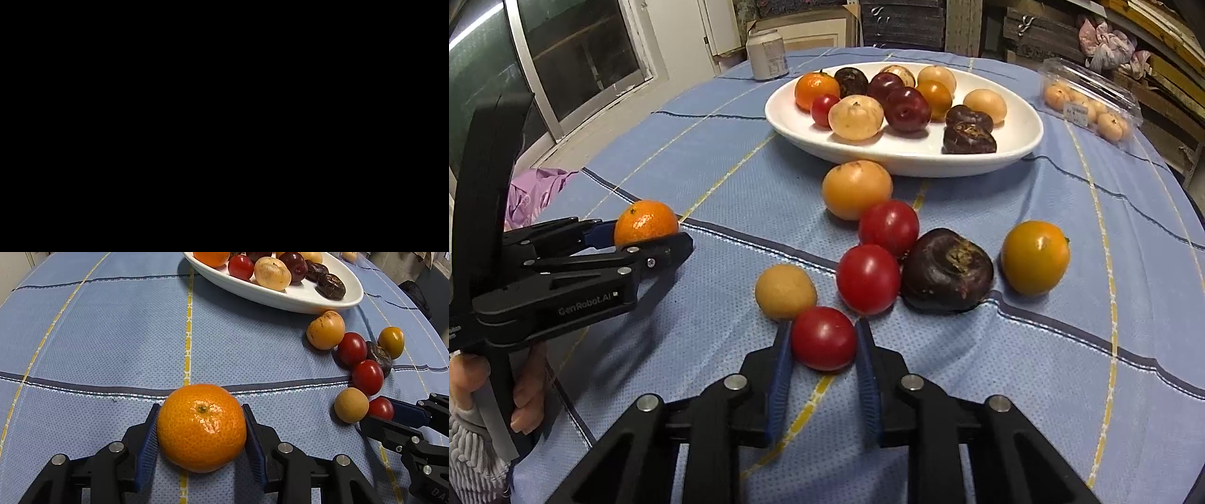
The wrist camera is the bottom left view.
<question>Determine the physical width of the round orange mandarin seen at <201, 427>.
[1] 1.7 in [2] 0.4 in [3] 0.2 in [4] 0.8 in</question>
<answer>[1]</answer>
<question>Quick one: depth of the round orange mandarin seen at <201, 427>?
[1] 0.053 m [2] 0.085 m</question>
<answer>[2]</answer>
